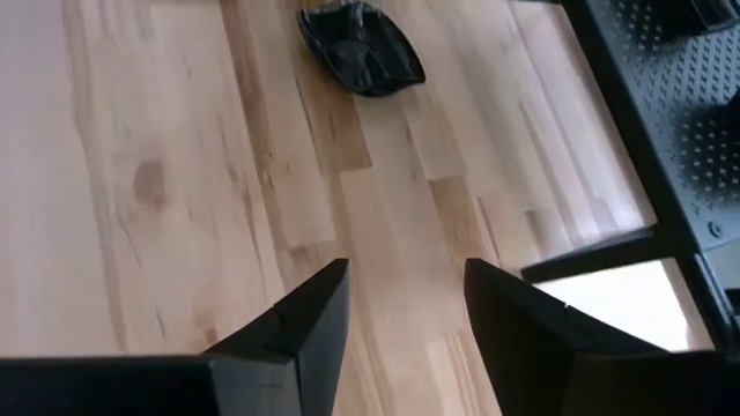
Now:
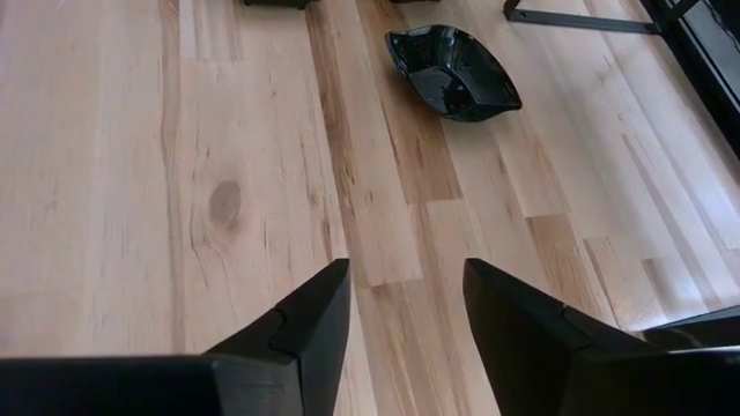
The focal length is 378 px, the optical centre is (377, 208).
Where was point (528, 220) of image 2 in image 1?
[431, 183]
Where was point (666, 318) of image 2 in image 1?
[540, 257]
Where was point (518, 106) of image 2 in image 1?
[422, 80]
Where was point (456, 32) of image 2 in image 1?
[364, 12]
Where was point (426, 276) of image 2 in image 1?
[338, 238]
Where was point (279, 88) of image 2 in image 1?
[193, 67]
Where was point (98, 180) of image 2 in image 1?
[15, 167]
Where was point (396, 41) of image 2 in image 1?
[308, 19]
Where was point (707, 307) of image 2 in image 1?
[572, 246]
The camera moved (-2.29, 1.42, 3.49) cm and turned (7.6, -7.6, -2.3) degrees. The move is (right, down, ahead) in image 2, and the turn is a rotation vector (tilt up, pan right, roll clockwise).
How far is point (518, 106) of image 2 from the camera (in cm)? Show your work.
Match in image 1: (422, 80)
Lens distortion: small
With the camera's turn undone = (422, 80) rotated by (-7.6, 7.6, 2.3) degrees = (476, 134)
Parallax in x = 476 - 518 = -42 px
Pixels from centre = 476 - 377 = 99 px
Depth = (focal length * move right - pixels from centre * move ahead) / parallax = (378 * (-2.29) - 99 * 3.49) / (-42) = (-865.62 - 345.51) / (-42) = -1211.13 / (-42) = 28.8 cm
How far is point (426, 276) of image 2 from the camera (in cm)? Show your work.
Match in image 1: (338, 238)
Lens distortion: small
With the camera's turn undone = (338, 238) rotated by (-7.6, 7.6, 2.3) degrees = (386, 288)
Parallax in x = 386 - 426 = -40 px
Pixels from centre = 386 - 377 = 9 px
Depth = (focal length * move right - pixels from centre * move ahead) / parallax = (378 * (-2.29) - 9 * 3.49) / (-40) = (-865.62 - 31.41) / (-40) = -897.03 / (-40) = 22.4 cm
